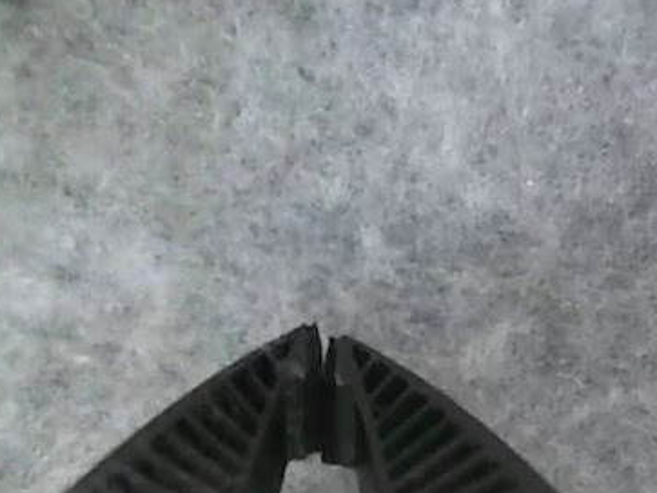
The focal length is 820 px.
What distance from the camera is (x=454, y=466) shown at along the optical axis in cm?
10.2

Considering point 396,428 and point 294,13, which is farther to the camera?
point 294,13

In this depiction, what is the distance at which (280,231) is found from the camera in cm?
13.4

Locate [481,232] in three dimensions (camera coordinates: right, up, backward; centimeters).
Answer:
(2.6, 0.2, -13.7)

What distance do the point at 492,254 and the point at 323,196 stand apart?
1.20 inches

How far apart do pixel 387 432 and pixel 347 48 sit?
61 millimetres

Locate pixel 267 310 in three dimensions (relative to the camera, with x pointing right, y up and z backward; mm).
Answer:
(-10, -11, -135)

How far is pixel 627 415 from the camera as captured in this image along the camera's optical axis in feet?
0.47

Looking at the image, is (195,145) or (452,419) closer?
(452,419)

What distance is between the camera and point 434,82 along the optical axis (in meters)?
0.13

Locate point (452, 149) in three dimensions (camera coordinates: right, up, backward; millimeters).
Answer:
(21, 16, -135)

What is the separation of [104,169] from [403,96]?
0.05 meters

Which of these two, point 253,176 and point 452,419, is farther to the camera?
point 253,176

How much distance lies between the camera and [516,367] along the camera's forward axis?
0.14 m

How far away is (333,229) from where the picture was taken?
0.13 metres

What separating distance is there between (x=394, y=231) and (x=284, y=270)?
19mm

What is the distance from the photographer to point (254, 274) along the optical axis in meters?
0.13

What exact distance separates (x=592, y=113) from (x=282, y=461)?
7.7 centimetres

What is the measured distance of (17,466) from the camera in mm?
135

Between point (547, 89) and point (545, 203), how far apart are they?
19 mm

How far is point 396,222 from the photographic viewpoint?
0.444 ft
